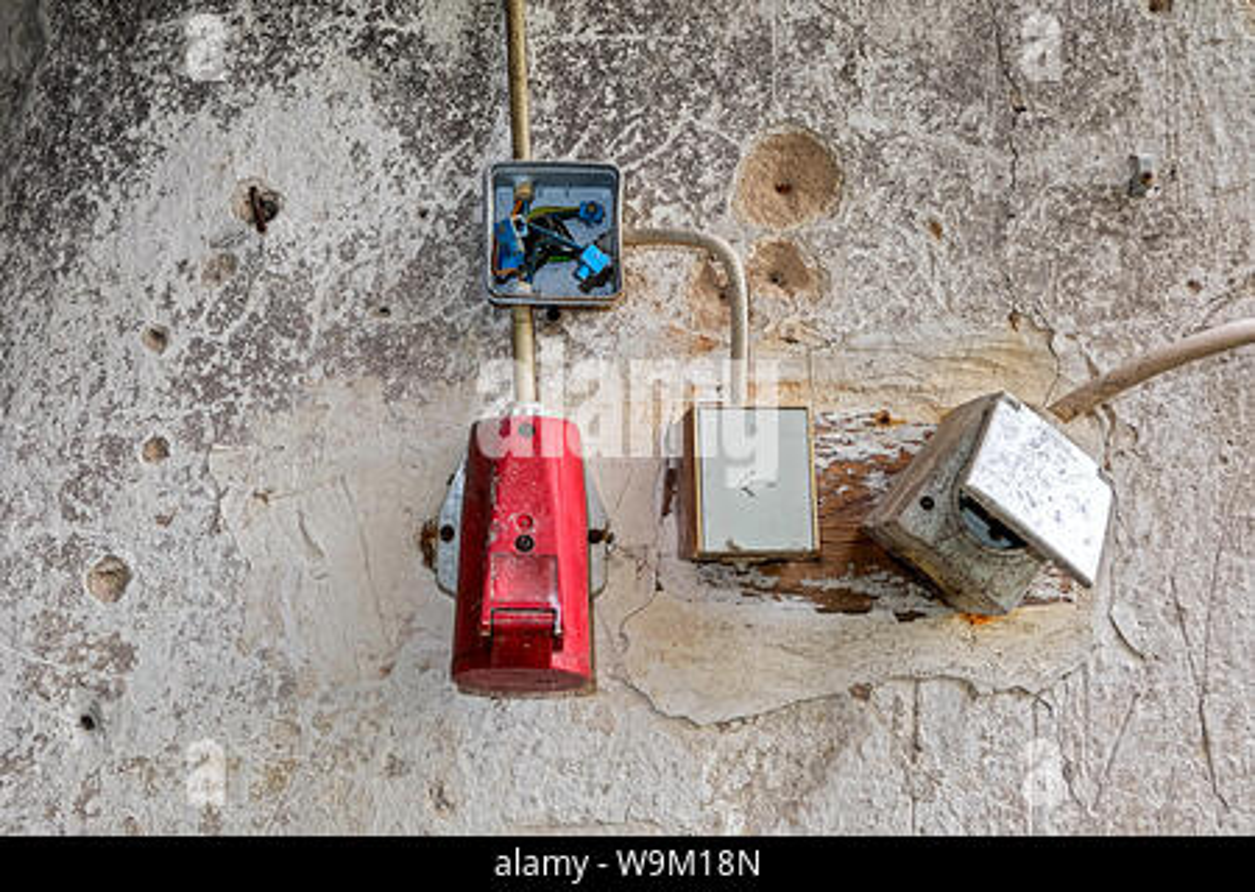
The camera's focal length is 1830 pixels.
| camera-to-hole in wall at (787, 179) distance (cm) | 107.6 |
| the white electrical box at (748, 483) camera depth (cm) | 95.9 |
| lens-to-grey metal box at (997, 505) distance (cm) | 91.6 |
